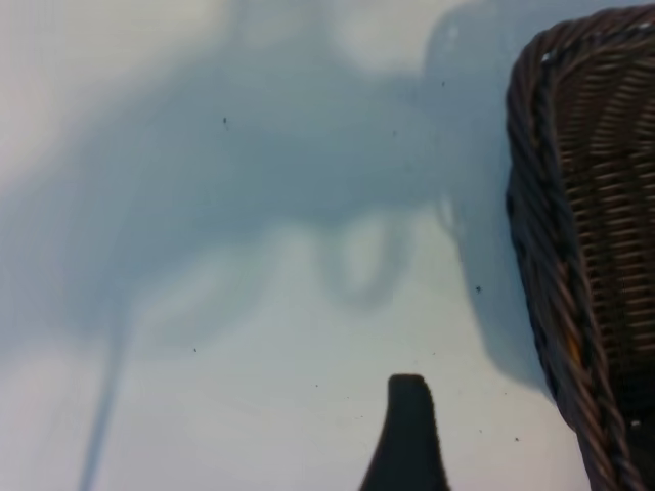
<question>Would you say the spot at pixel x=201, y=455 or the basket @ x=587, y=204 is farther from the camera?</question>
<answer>The more distant is the basket @ x=587, y=204.</answer>
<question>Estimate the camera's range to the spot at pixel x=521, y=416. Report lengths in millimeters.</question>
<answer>I'd say 268 millimeters.</answer>
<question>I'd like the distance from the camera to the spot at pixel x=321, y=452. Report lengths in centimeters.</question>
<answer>Estimated at 25.2 centimeters.</answer>
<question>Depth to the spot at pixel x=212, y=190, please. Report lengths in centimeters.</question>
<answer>Looks like 26.2 centimeters.</answer>
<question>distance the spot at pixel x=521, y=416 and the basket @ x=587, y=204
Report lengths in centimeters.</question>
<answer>approx 11.7 centimeters</answer>
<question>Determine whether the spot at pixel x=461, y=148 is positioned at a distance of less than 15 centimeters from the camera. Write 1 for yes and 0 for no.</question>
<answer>0</answer>
